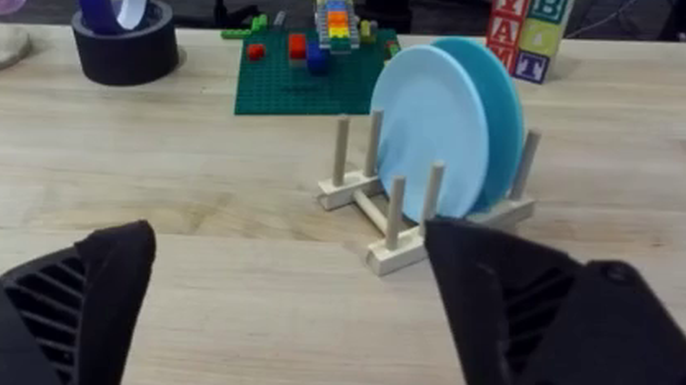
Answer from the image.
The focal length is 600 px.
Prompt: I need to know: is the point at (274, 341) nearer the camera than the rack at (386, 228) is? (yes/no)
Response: yes

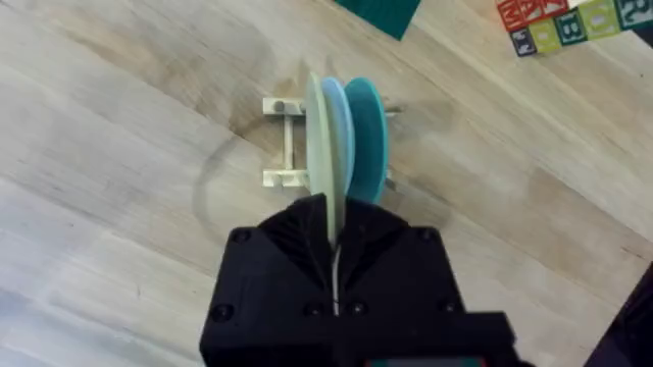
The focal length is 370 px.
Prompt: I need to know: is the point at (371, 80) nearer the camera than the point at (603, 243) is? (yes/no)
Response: yes

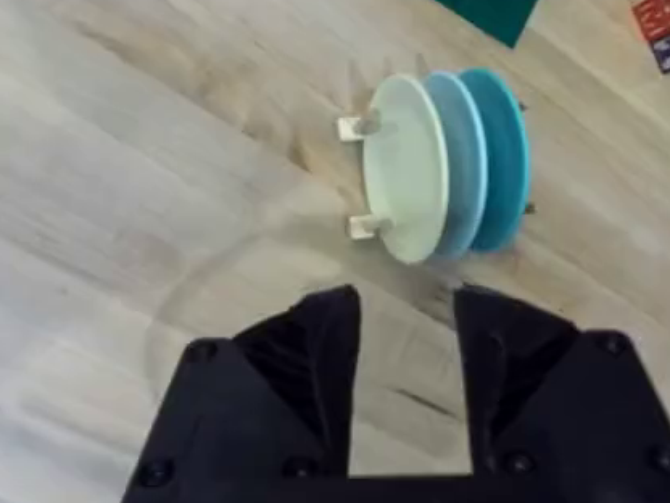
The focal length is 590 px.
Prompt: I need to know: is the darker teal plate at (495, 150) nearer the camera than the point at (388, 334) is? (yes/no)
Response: yes

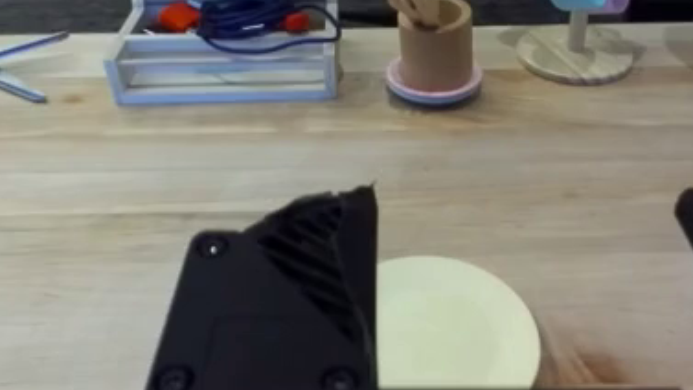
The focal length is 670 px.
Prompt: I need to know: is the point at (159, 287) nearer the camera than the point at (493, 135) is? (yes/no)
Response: yes

